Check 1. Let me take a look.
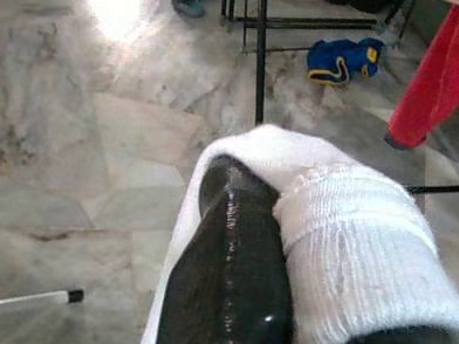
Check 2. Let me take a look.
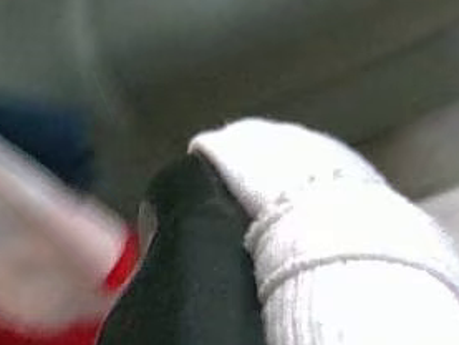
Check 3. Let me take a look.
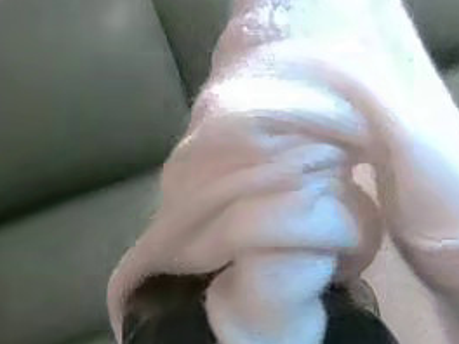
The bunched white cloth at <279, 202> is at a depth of 71 mm.
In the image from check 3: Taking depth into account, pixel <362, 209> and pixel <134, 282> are 28 mm apart.
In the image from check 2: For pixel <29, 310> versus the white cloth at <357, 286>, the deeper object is pixel <29, 310>.
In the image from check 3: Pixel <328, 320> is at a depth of 70 mm.
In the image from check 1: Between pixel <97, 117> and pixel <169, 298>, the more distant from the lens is pixel <97, 117>.
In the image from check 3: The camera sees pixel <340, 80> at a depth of 79 mm.
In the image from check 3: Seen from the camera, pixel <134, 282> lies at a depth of 82 mm.
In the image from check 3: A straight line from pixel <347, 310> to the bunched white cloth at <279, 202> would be 13 mm long.
